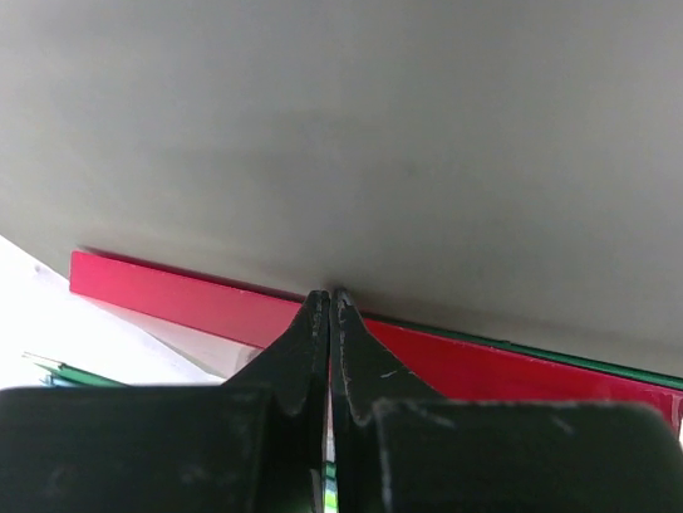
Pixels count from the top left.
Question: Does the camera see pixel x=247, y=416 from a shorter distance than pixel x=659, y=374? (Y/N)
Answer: Y

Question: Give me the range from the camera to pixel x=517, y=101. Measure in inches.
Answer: ~2.6 inches

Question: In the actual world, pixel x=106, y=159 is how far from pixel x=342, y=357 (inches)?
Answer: ~3.3 inches

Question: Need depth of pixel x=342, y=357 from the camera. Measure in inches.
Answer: ~3.7 inches

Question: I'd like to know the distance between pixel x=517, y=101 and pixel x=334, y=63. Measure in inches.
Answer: ~1.1 inches

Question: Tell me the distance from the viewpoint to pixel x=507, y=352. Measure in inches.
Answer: ~5.3 inches

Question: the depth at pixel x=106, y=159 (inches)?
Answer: ~5.0 inches

